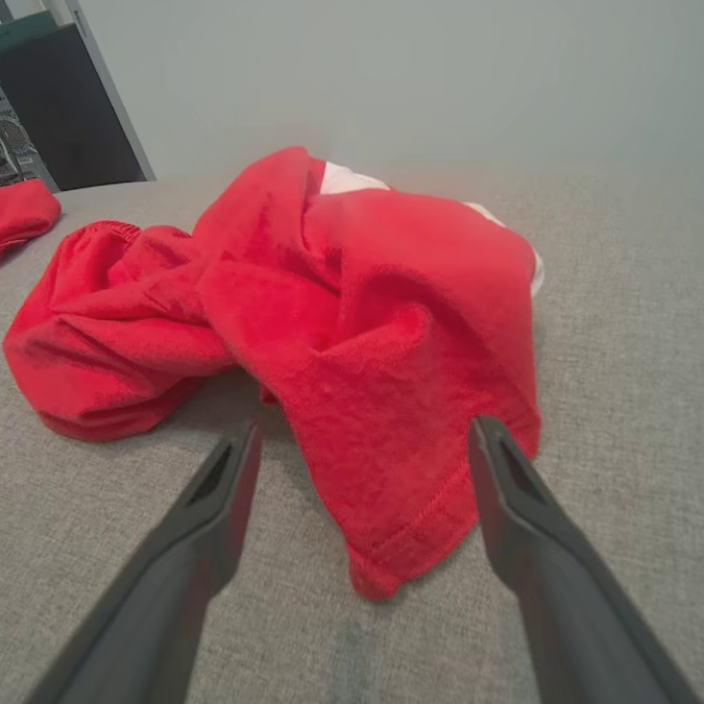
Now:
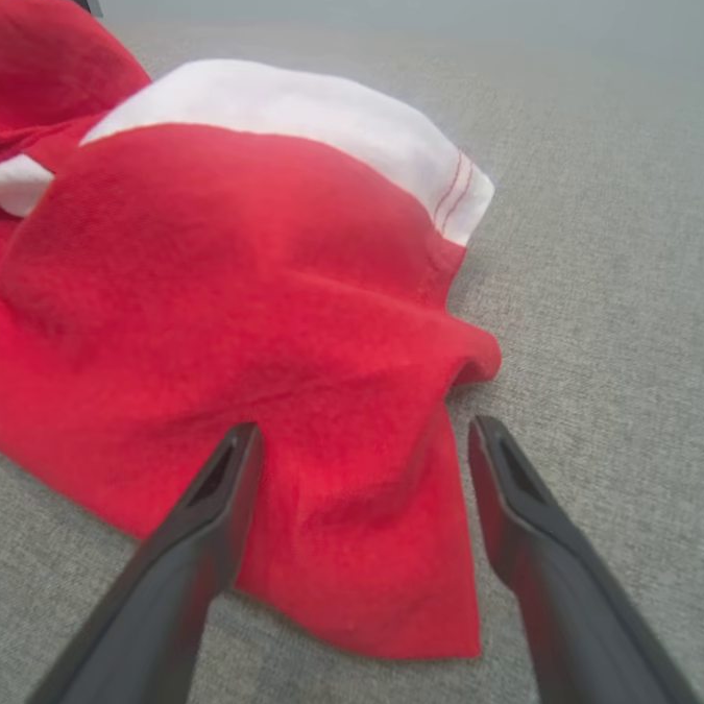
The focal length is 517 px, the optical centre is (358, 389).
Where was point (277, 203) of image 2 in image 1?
hidden
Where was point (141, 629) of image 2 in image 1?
on the gripper
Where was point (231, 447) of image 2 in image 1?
on the gripper
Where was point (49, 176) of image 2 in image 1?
hidden
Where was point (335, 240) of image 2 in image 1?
hidden
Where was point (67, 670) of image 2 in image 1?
on the gripper
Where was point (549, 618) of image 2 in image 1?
on the gripper
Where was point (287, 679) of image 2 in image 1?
out of view
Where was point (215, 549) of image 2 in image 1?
on the gripper
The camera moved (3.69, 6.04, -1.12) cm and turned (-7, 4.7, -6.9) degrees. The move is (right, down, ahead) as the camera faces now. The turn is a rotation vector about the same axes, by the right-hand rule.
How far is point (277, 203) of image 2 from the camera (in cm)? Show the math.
Match in image 1: hidden, so can't triangulate
Depth by eye: about 10.5 cm
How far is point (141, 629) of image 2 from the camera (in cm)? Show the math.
Match in image 1: it moves with the camera, so can't triangulate
Depth by eye: about 6.3 cm
